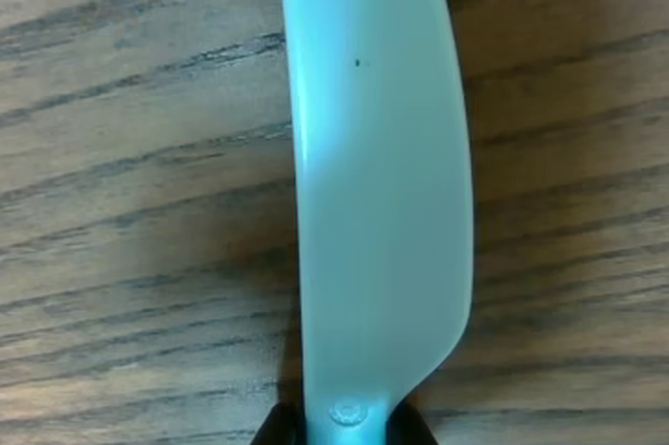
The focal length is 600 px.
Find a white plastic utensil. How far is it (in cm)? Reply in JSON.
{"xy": [385, 187], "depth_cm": 7.5}
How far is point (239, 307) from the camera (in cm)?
8.8
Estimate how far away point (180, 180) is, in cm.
8.1
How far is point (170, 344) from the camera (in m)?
0.092
